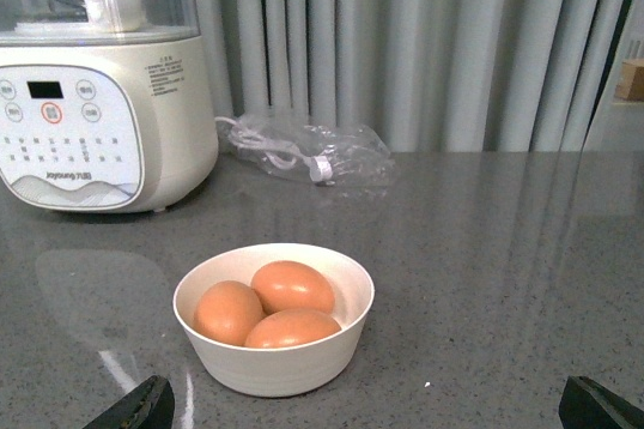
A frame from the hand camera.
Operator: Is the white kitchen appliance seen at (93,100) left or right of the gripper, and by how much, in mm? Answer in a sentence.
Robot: The off-center distance of the white kitchen appliance seen at (93,100) from the gripper centerline is 204 mm to the left.
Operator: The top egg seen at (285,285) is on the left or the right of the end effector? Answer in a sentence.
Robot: In the photo, the top egg seen at (285,285) is found to the left of the gripper.
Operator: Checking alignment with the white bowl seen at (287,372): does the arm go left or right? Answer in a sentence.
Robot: The side of the gripper that the white bowl seen at (287,372) is on is the left.
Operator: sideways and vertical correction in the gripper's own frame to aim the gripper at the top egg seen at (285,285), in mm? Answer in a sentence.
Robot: To line the gripper up with the top egg seen at (285,285) in its own frame, it should move 30 mm to the left and 82 mm down.
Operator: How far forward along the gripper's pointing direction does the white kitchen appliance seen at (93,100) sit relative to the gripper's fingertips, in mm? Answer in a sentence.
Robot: The forward offset of the white kitchen appliance seen at (93,100) from the gripper's fingertips along the tool axis is 356 mm.
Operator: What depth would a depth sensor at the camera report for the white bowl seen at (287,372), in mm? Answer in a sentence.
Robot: From the viewpoint of this photo, the white bowl seen at (287,372) is 250 mm away.
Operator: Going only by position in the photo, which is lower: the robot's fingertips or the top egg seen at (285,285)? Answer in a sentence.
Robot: The robot's fingertips are lower in the photo.
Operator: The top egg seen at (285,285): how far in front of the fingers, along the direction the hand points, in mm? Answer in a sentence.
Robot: The forward distance from the fingertips along the gripper's axis to the top egg seen at (285,285) is 183 mm.
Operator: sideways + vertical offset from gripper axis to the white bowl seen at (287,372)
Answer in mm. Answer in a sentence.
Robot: The in-plane displacement from the gripper axis to the white bowl seen at (287,372) amounts to 25 mm to the left and 96 mm down.
